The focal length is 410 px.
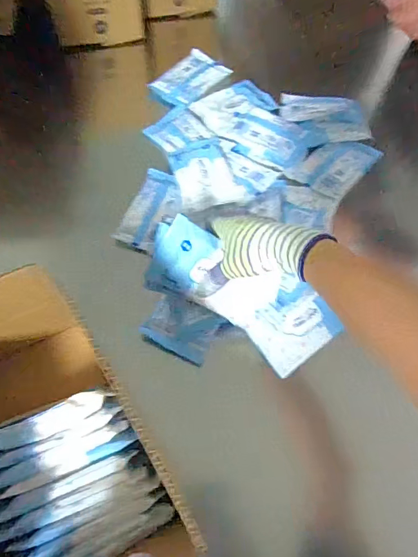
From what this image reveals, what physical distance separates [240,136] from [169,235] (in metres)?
0.302

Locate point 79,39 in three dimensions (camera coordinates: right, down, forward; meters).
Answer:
(-0.247, -0.455, 0.778)

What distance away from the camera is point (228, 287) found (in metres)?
0.517

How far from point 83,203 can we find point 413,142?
711mm

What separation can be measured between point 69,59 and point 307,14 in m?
0.638

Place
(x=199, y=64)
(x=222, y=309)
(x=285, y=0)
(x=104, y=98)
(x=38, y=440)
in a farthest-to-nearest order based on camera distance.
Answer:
(x=285, y=0) → (x=104, y=98) → (x=199, y=64) → (x=222, y=309) → (x=38, y=440)

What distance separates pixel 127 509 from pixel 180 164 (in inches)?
18.24

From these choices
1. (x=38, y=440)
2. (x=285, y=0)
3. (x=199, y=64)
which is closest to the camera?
(x=38, y=440)

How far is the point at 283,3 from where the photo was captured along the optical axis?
104.2 cm

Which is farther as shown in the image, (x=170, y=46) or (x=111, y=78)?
(x=170, y=46)

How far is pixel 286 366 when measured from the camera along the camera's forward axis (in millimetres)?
504

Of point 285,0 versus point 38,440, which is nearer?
point 38,440

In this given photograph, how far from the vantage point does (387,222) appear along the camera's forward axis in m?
0.881

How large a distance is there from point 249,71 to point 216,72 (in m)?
0.463

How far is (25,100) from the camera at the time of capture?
30.49 inches

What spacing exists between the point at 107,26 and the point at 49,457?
772 millimetres

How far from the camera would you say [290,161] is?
64.4 centimetres

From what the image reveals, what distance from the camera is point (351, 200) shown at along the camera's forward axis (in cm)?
95.6

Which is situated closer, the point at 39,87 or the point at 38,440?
the point at 38,440

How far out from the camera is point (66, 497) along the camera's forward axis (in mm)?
347

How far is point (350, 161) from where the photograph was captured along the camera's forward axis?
65.8cm

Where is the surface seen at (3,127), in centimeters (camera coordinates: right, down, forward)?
(-38.6, -28.2, 76.7)

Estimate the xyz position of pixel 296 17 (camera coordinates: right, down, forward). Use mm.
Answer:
(225, -674, 1056)
